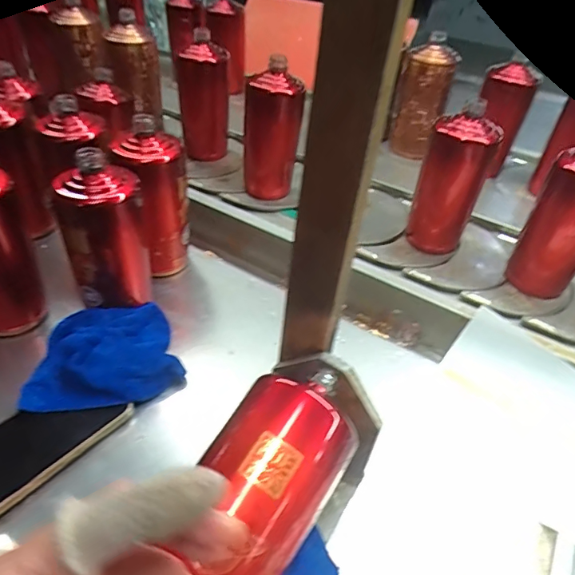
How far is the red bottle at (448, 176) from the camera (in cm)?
59.5
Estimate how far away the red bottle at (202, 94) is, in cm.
73.9
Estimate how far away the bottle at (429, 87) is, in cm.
77.9
